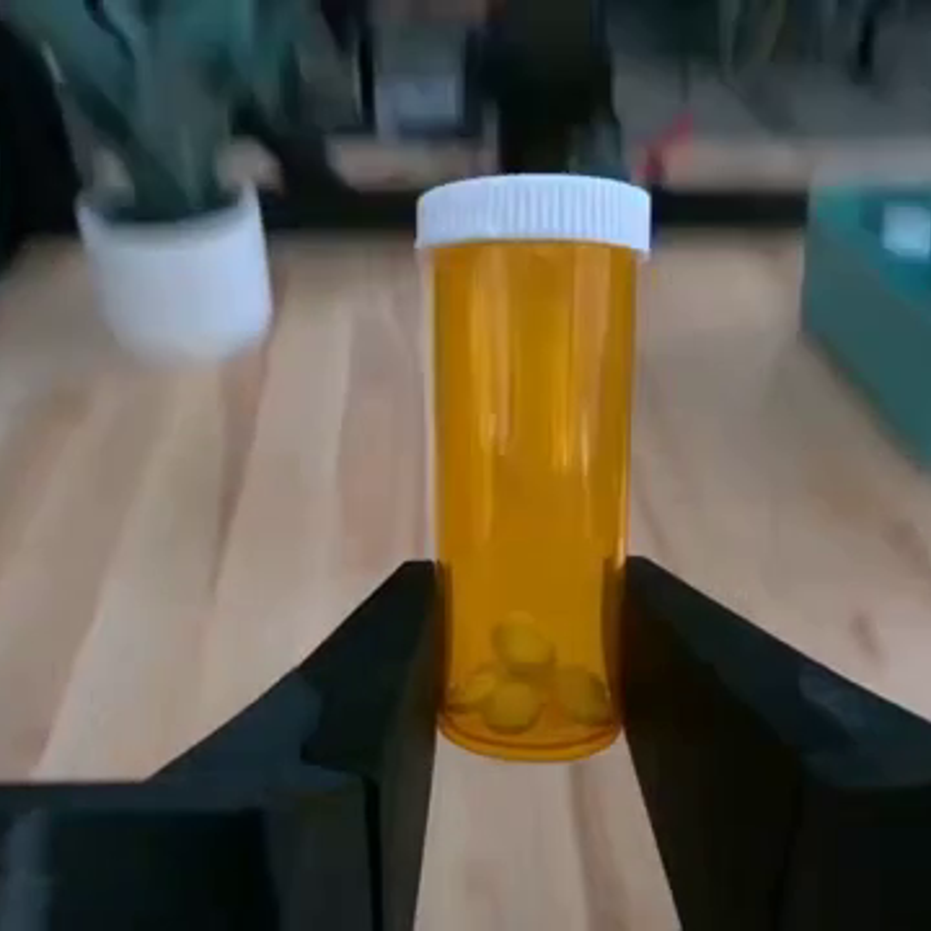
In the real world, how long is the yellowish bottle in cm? 6.3 centimeters
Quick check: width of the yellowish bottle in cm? 2.2 centimeters
